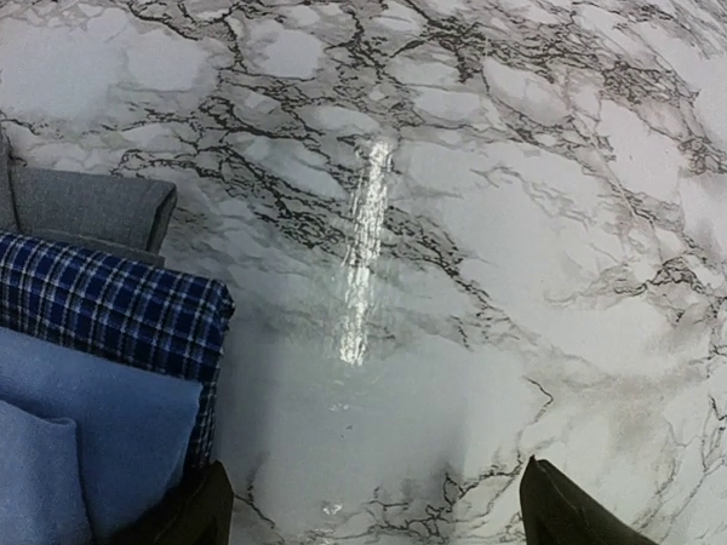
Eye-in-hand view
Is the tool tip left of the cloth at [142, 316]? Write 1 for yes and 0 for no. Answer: 0
